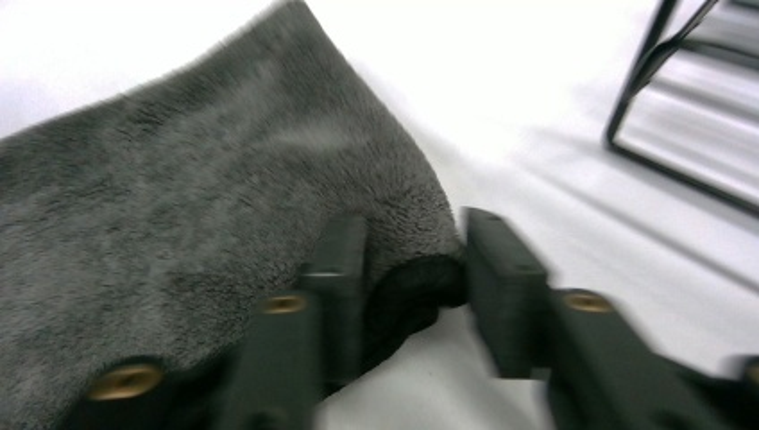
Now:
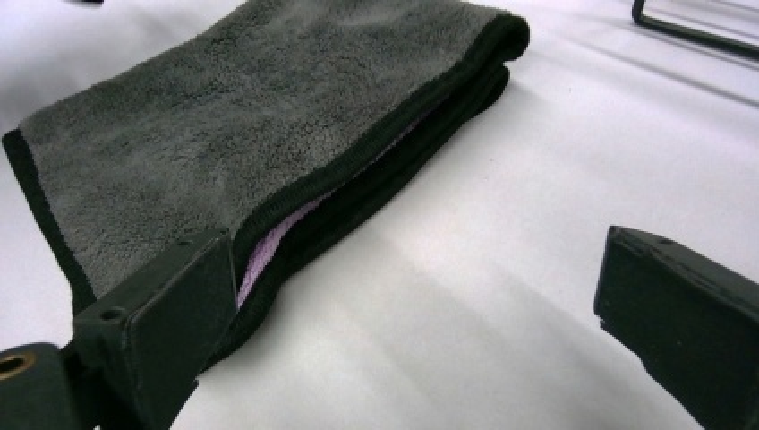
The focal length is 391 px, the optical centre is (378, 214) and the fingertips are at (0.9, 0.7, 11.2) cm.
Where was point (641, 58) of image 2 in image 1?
[620, 206]
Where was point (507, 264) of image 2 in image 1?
out of view
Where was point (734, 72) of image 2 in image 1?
[735, 238]
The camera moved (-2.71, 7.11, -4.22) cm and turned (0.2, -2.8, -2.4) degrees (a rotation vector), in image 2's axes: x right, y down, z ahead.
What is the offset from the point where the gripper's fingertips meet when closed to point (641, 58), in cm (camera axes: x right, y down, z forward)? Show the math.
Same point in image 1: (620, 206)
Lens distortion: small
With the camera's turn undone = (620, 206) rotated by (-0.2, 2.8, 2.4) degrees = (647, 218)
Disparity in y = 218 − 58 = 160 px
Pixels from centre = 218 − 214 = 4 px
Depth = (focal length × move down − pixels from centre × move ahead) / disparity = (391 × 7.11 − 4 × (-4.22)) / 160 = (2780.01 − (-16.88)) / 160 = 2796.89 / 160 = 17.5 cm
Right of the camera ≈ 11.9 cm
Down from the camera ≈ -7.1 cm
From the fingertips = (right, down, depth) − fingertips = (11.9, -7.1, 17.5) − (0.9, 0.7, 11.2) = (11.0, -7.8, 6.3) cm
Between the fingers? no
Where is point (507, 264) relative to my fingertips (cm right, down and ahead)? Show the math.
Same point in image 1: out of view, so can't triangulate
Estimated depth ≈ 13.3 cm
Right of the camera = (x − centre x) × depth / focal length = (507 − 378) × 13.3 / 391 = 4.4 cm
Down from the camera = (y − centre y) × depth / focal length = (264 − 214) × 13.3 / 391 = 1.7 cm
From the fingertips = (right, down, depth) − fingertips = (4.4, 1.7, 13.3) − (0.9, 0.7, 11.2) = (3.5, 1.0, 2.1) cm
Between the fingers? no
